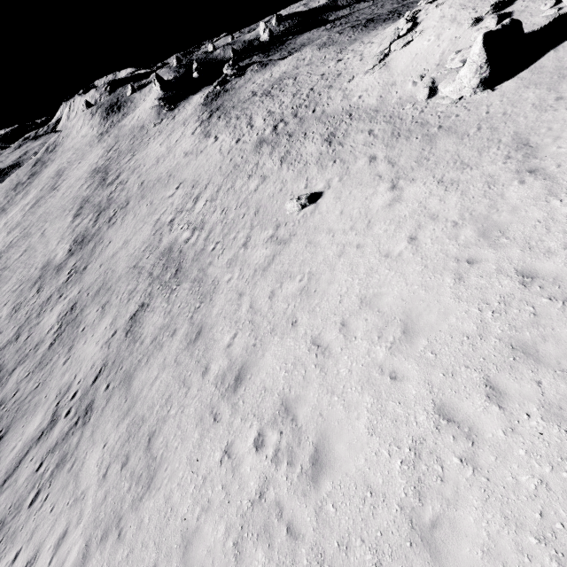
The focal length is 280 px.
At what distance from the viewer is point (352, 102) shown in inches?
834

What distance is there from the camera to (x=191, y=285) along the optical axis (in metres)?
17.0

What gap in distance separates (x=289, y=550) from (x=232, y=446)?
3052mm

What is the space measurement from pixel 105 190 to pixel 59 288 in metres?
18.1

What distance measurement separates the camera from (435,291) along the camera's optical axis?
27.1ft

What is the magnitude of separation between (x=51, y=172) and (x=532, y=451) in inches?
3415

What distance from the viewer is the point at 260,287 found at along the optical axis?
1327 cm

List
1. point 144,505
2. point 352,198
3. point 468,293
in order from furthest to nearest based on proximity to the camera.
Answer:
point 352,198, point 144,505, point 468,293

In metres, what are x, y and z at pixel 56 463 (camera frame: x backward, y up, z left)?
(-12.15, -7.73, 9.74)

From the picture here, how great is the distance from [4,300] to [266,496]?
111 feet

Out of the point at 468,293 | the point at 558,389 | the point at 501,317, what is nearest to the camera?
the point at 558,389

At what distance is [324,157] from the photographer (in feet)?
60.6

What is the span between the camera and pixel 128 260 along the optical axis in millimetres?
23078

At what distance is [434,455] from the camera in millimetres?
5703

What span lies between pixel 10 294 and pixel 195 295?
25.1m

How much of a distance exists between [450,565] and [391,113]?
66.1 feet

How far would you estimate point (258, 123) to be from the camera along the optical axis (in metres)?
28.7

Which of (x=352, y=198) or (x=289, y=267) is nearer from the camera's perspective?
(x=289, y=267)

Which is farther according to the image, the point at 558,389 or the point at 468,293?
the point at 468,293

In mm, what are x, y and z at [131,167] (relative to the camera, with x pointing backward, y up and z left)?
(-39062, 15930, 20935)

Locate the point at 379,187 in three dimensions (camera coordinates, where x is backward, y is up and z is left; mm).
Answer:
(-13586, 4606, -4606)

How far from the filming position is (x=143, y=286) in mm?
19641

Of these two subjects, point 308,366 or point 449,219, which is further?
point 449,219
